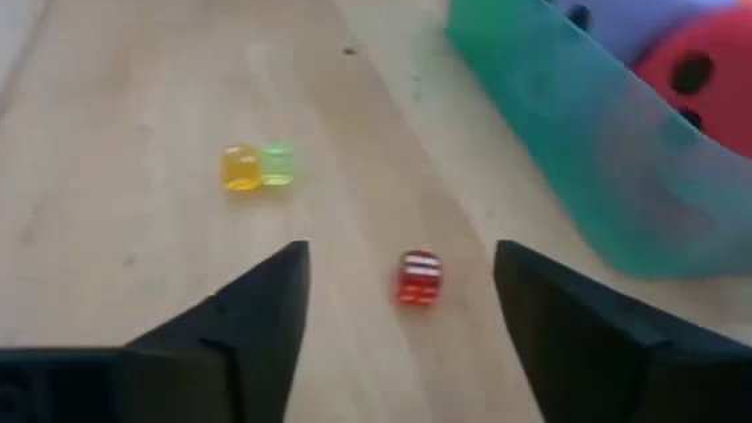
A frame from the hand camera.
* **the tray @ <598, 155> approach depth from the fingertips:** 8 centimetres.
* **L/R of the tray @ <598, 155> w.r.t. gripper:** Right.
